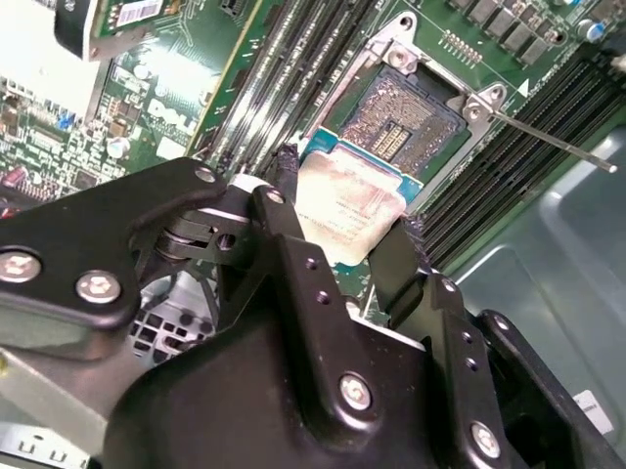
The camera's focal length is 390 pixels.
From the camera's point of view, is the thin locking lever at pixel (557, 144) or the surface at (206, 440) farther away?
The thin locking lever at pixel (557, 144)
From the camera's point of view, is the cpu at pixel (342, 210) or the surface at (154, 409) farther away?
The cpu at pixel (342, 210)
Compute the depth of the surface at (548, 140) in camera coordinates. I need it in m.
0.151 metres
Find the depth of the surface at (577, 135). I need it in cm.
19.3 centimetres
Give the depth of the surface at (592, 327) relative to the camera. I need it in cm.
16.1 centimetres
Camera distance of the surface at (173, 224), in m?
0.097 metres
